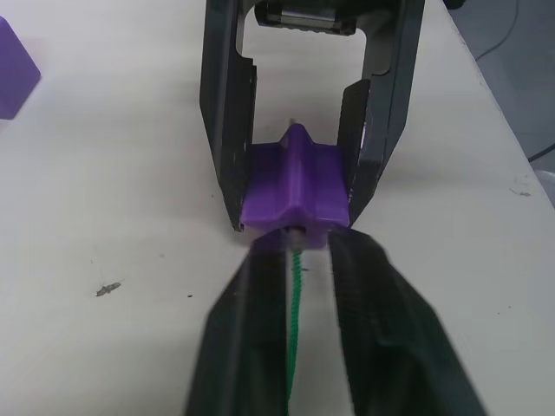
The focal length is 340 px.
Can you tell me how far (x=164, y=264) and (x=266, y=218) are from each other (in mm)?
39

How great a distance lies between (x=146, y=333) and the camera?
10.0 centimetres

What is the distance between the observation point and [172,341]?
0.326ft

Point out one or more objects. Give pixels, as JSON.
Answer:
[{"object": "thin green cord lace", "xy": [294, 291]}]

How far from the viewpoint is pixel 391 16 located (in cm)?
9.9

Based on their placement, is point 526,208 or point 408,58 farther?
point 526,208

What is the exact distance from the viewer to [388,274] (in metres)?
0.073

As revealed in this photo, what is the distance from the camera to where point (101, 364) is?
0.313 feet

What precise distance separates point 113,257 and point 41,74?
0.353 ft

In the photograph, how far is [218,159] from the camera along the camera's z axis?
9.8 centimetres

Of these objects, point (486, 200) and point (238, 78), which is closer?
point (238, 78)

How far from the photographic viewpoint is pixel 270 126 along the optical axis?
0.136 m

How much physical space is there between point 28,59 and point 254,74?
117 millimetres

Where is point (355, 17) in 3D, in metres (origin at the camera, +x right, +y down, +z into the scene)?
(0.025, -0.061, 0.109)

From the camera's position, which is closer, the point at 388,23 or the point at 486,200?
the point at 388,23

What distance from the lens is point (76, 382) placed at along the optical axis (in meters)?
0.093

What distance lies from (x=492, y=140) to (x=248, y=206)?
0.121 m

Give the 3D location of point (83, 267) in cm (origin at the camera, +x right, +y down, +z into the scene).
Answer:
(-6.3, 2.0, 11.0)
